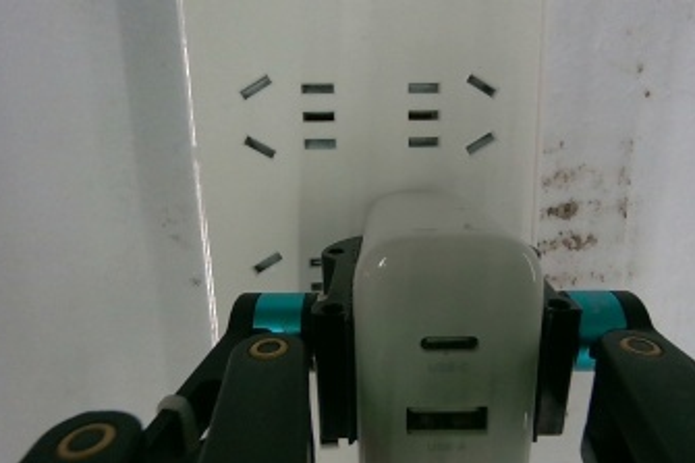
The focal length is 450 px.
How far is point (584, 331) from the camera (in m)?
0.083
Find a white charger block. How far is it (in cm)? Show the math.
Location: (449, 275)
Edges: (355, 345), (538, 345)
Apparent size = 538 - 355 = 183 px
Physical size ≈ 3.0 cm
Depth = focal length · physical size / apparent size = 450 · 3.0 / 183 = 7.4 cm
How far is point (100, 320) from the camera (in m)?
0.141
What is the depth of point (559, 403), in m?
0.082
